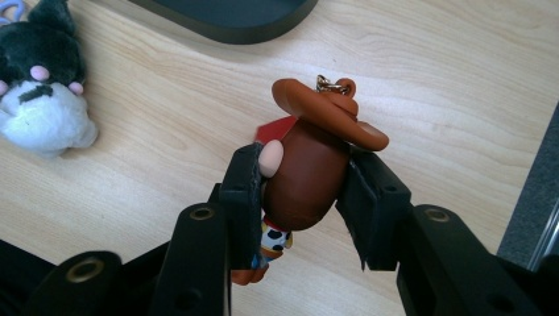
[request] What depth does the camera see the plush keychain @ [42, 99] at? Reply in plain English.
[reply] Its depth is about 19.8 centimeters.
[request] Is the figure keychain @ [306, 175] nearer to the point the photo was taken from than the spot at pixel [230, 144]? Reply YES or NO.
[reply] YES
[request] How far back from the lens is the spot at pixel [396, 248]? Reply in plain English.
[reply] Around 7.6 centimeters.
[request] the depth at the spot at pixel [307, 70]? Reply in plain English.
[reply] It's roughly 24.9 centimeters from the lens.
